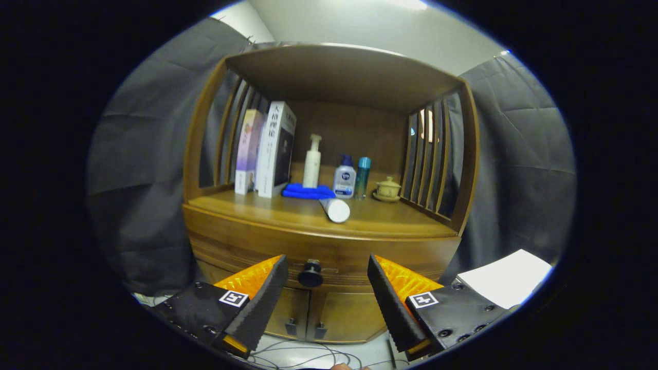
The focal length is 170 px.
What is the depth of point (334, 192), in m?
0.477
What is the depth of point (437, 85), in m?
0.273
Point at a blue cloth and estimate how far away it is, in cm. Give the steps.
Location: (308, 192)
Opposite edges: (283, 189), (335, 193)
Span in pixels = √((335 - 283)² + (193 - 189)²) = 52 px
True span ≈ 13.3 cm
Distance = focal length · true span / span in pixels = 170 · 13.3 / 52 = 43.5 cm
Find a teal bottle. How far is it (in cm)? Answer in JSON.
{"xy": [362, 177], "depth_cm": 48.2}
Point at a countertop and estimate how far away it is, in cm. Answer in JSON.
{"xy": [390, 219], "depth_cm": 31.9}
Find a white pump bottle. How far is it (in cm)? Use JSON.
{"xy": [312, 162], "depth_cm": 46.8}
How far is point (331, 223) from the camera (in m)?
0.267
